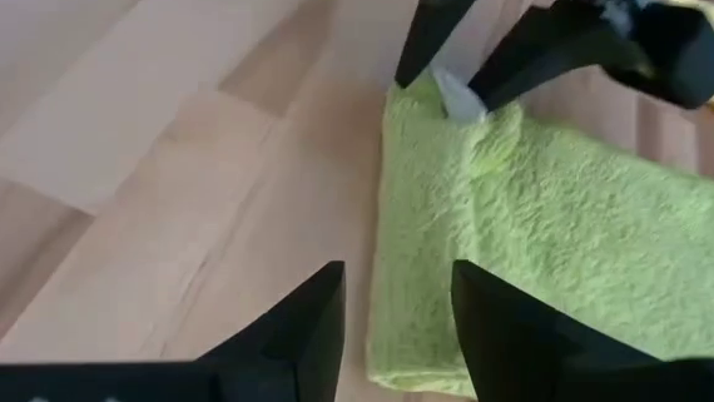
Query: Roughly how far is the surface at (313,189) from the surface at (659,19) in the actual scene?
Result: Approx. 18.1cm.
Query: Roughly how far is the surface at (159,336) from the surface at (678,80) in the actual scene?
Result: Approx. 24.9cm.
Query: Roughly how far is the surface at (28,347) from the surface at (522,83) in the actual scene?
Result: Approx. 22.0cm.
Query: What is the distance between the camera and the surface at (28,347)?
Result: Approx. 12.4cm.
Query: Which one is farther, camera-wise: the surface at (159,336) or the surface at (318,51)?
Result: The surface at (318,51).
